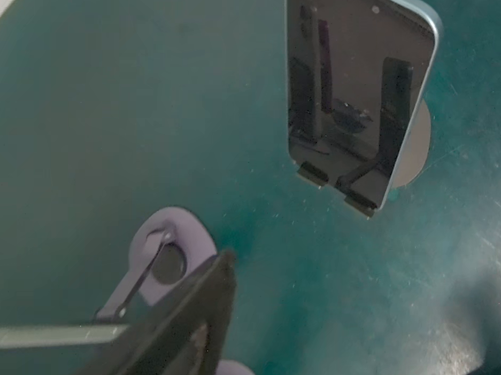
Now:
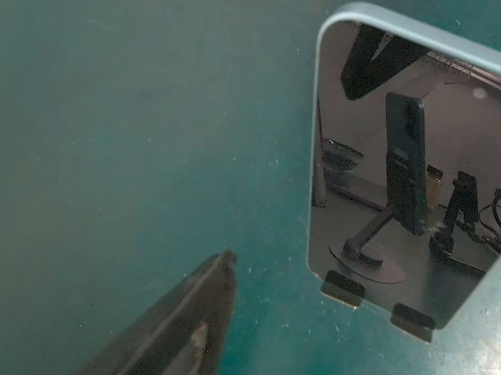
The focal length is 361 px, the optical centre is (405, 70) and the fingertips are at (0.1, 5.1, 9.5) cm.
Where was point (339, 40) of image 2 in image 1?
out of view
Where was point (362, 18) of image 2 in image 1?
out of view
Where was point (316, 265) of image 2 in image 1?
[295, 155]
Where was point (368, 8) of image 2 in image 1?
out of view
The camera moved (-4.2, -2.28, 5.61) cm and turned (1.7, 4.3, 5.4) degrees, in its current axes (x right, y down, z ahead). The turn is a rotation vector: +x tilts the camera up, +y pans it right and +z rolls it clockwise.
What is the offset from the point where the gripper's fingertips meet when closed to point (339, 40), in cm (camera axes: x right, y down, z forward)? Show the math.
Same point in image 1: out of view, so can't triangulate
Depth: about 9.5 cm
Right of the camera = (x - centre x) * depth / focal length = (339 - 405) * 9.5 / 361 = -1.7 cm
Down from the camera = (y - centre y) * depth / focal length = (40 - 70) * 9.5 / 361 = -0.8 cm
From the fingertips = (right, down, depth) - fingertips = (-1.7, -0.8, 9.5) - (0.1, 5.1, 9.5) = (-1.8, -5.9, 0.0) cm
Between the fingers? no
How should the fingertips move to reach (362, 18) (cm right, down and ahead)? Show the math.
Same point in image 1: out of view, so can't triangulate
Depth: about 8.8 cm
Right of the camera = (x - centre x) * depth / focal length = (362 - 405) * 8.8 / 361 = -1.0 cm
Down from the camera = (y - centre y) * depth / focal length = (18 - 70) * 8.8 / 361 = -1.3 cm
From the fingertips = (right, down, depth) - fingertips = (-1.0, -1.3, 8.8) - (0.1, 5.1, 9.5) = (-1.1, -6.4, -0.7) cm
Between the fingers? no
